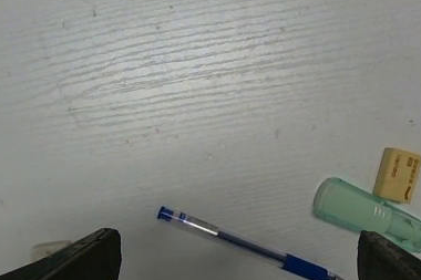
Set the gripper width for the tan eraser at (x=399, y=174): how wide is it?
2.5 cm
depth from camera for the tan eraser at (x=399, y=174)
27.5 cm
how far apart the blue pen at (x=294, y=264) and the tan eraser at (x=399, y=174)
8.8 cm
